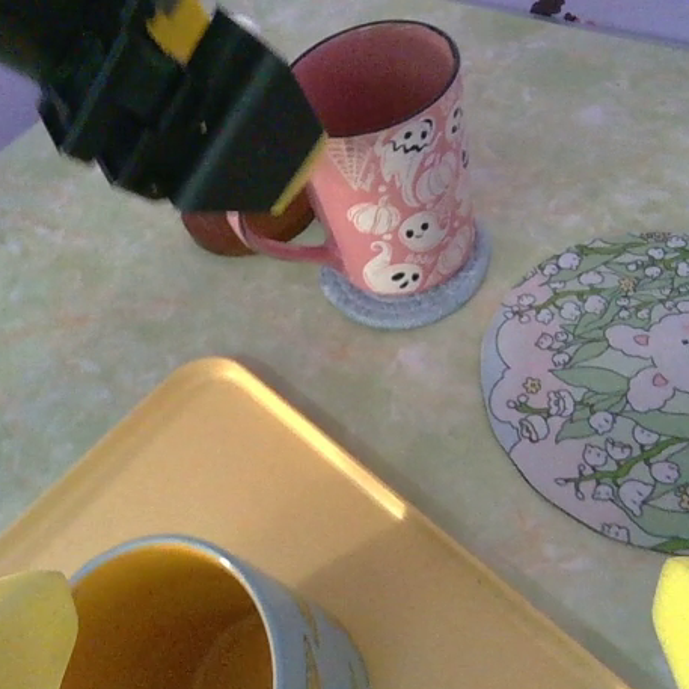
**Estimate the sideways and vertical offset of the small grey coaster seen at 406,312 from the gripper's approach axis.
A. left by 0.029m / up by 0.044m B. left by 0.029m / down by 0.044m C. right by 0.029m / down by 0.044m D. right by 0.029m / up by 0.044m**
C

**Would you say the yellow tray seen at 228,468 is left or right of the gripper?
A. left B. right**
A

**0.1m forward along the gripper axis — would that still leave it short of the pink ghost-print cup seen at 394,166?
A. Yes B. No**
A

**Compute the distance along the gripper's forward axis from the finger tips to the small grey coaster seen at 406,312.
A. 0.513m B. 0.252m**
B

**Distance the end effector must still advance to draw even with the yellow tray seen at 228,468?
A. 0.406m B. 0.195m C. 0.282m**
B

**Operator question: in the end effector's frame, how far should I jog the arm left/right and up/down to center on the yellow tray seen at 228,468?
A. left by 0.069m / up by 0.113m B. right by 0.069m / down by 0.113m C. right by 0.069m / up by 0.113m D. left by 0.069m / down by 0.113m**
D

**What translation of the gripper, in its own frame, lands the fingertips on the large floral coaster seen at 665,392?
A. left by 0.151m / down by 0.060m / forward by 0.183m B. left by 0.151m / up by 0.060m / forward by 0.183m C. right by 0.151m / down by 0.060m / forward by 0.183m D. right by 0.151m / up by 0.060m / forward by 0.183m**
C

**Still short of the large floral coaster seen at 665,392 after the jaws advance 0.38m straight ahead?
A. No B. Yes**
A

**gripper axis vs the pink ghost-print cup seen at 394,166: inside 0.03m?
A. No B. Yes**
A

